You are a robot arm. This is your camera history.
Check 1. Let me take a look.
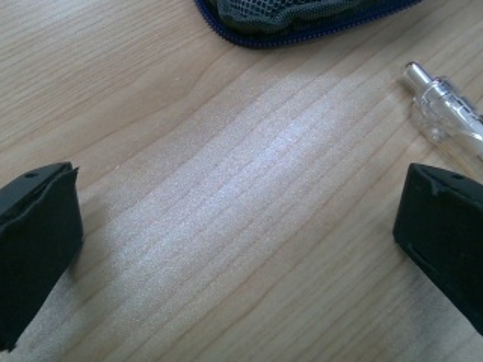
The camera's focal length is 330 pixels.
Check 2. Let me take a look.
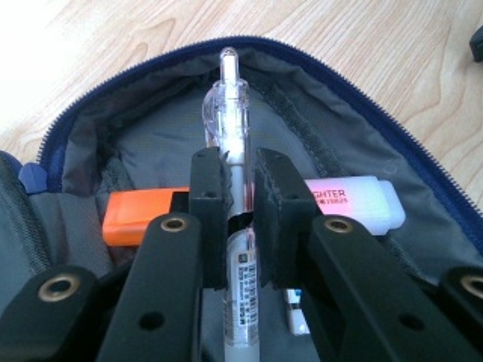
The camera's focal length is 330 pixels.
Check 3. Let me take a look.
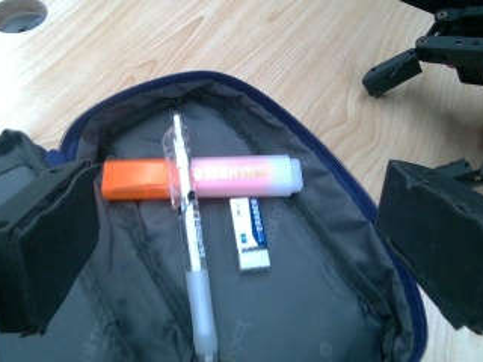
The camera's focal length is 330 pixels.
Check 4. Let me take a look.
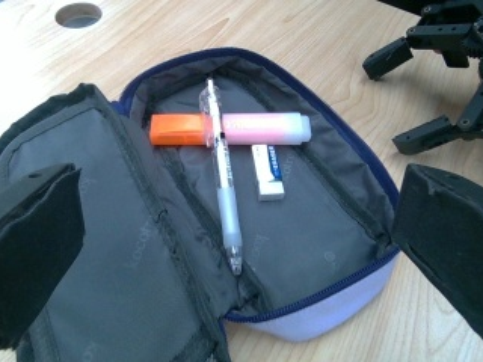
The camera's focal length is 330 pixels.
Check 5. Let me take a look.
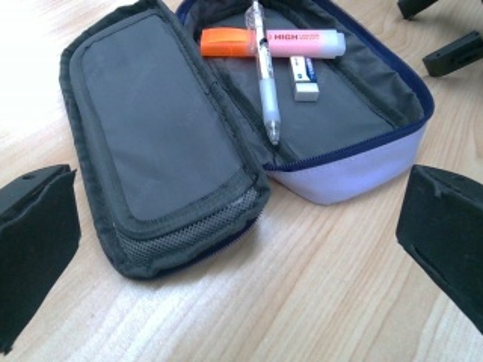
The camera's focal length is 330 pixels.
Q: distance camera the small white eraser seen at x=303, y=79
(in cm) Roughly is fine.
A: roughly 26 cm
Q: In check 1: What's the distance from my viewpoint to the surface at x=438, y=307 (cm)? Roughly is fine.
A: roughly 9 cm
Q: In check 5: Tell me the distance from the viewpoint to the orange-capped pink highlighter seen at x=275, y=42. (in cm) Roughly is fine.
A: roughly 27 cm
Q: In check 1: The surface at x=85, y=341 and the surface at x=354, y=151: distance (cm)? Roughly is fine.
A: roughly 10 cm
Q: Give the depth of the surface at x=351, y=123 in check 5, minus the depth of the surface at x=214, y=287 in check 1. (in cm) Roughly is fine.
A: 16 cm
